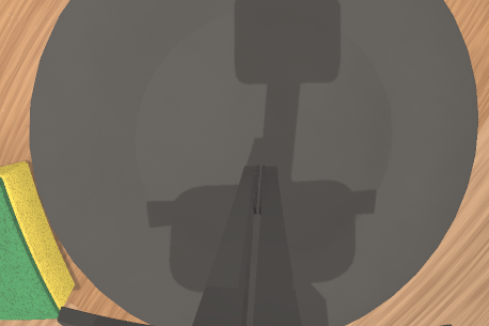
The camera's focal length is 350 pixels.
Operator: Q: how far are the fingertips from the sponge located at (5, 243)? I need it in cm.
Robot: 14.9
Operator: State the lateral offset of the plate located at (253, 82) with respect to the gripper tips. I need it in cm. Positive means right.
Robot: -0.8
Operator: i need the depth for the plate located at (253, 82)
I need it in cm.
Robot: 18.8
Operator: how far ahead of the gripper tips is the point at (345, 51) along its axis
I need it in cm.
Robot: 8.1
